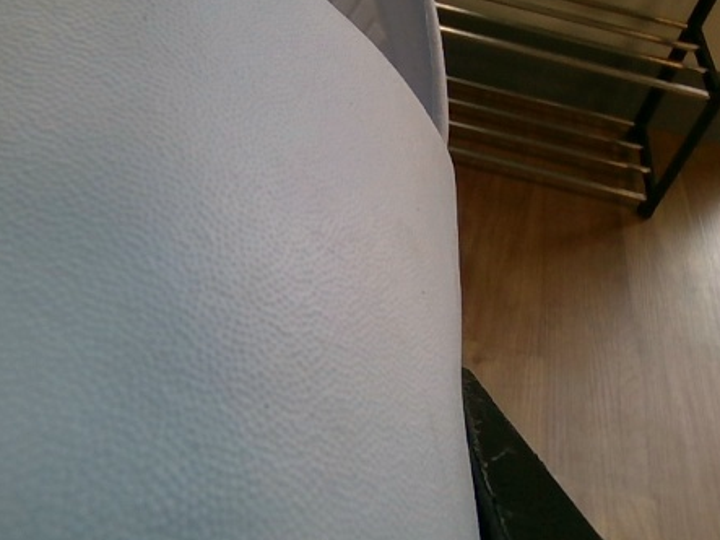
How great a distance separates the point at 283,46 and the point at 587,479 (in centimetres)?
60.3

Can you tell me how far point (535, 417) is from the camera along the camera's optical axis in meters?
0.626

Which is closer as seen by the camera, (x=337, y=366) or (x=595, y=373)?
(x=337, y=366)

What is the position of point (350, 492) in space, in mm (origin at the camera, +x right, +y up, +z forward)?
(-1, -20, 59)

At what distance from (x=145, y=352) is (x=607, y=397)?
666mm

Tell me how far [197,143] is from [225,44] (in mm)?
13

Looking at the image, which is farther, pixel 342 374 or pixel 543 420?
pixel 543 420

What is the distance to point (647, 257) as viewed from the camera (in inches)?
31.29

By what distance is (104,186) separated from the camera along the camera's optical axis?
0.058 m

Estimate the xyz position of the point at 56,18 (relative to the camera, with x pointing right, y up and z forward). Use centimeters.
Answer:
(-2.9, 2.4, 6.1)

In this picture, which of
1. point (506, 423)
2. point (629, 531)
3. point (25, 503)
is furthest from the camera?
point (629, 531)

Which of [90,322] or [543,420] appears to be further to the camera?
[543,420]

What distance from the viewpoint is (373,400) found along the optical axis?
0.063 meters

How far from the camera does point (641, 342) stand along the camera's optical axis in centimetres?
70.4

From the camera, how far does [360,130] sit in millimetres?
72

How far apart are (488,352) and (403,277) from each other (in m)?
0.618

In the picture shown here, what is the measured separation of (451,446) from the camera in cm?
7.2

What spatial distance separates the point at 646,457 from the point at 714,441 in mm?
84

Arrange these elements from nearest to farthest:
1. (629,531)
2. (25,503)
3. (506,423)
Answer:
1. (25,503)
2. (506,423)
3. (629,531)

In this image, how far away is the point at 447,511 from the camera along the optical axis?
6.7 centimetres

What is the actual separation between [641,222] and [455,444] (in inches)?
33.59

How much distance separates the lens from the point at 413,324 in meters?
0.069

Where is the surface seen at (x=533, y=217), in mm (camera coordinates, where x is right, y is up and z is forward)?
(221, 67, 812)
